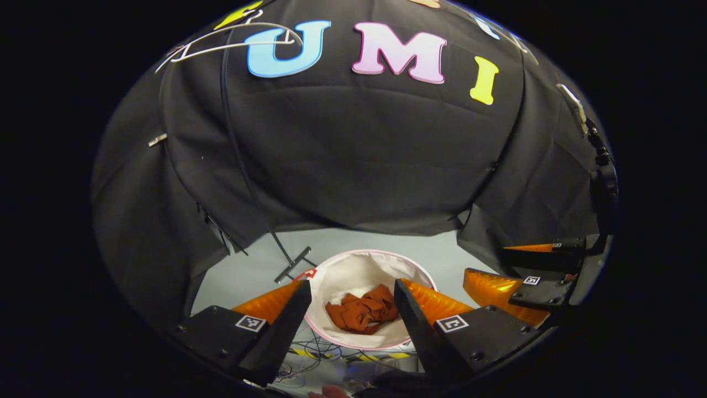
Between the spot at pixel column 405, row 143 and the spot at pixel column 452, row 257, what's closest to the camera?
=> spot at pixel column 405, row 143
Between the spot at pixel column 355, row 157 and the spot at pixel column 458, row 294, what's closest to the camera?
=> spot at pixel column 355, row 157
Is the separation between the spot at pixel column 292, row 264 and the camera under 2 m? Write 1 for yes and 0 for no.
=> 1
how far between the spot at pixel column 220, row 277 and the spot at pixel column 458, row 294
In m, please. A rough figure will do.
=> 1.71
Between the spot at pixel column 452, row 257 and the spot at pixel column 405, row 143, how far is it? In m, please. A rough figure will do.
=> 0.98
